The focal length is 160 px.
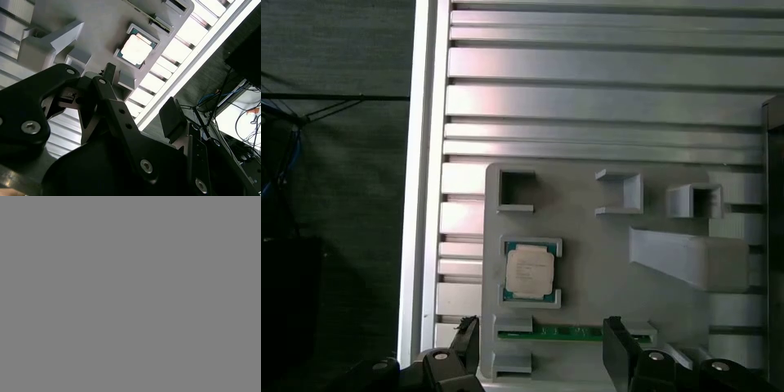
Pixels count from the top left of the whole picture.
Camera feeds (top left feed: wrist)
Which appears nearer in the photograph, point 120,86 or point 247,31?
point 120,86

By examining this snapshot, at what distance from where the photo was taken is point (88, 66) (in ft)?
1.015

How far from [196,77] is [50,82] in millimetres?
1315

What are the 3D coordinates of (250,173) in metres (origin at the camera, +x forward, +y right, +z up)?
(1.651, 1.246, -0.781)

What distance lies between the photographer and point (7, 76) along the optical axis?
329mm

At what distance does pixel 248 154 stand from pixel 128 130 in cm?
210.7

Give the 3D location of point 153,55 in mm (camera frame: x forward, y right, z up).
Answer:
(295, 43, 76)

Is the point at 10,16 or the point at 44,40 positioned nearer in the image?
the point at 44,40

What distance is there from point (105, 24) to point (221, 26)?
0.641ft

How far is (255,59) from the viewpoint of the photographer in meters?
0.962

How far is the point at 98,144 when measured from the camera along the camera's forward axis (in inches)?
2.77

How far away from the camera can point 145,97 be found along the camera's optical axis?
356 mm

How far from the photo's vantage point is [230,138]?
5.108 feet

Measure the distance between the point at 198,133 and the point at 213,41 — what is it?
0.235m

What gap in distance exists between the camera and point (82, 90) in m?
0.102

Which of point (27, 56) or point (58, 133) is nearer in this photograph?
point (27, 56)

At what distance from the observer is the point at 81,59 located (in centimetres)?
26.8

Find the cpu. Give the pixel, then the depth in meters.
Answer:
[137,50], 0.275 meters
